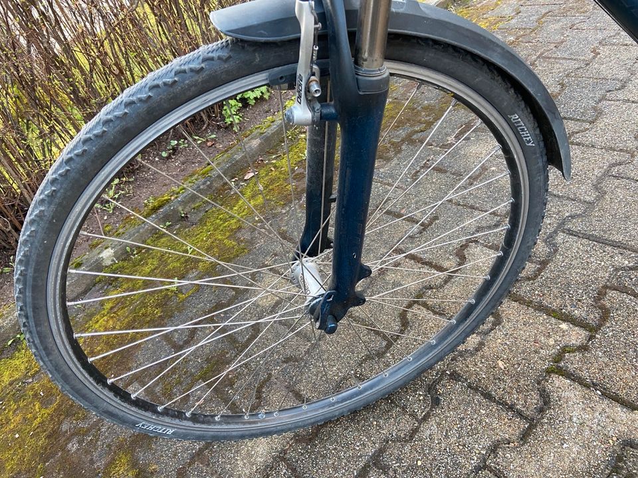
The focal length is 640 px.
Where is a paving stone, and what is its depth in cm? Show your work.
Pixel: (518, 355)
Edges: (481, 388), (555, 319)
Span in the image = √((555 - 481)² + (388 - 319)²) = 101 px
Actual span ≈ 13.8 cm
Distance = focal length × actual span / span in the image = 640 × 13.8 / 101 = 87.4 cm
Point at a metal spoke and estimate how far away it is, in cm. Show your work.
Pixel: (173, 285)
Edges: (69, 271), (302, 295)
Span in the image = √((302 - 69)² + (295 - 271)²) = 234 px
Actual span ≈ 30.7 cm
Distance = focal length × actual span / span in the image = 640 × 30.7 / 234 = 84.0 cm
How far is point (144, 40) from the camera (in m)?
1.275
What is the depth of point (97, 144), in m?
0.579
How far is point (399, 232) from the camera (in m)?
1.091
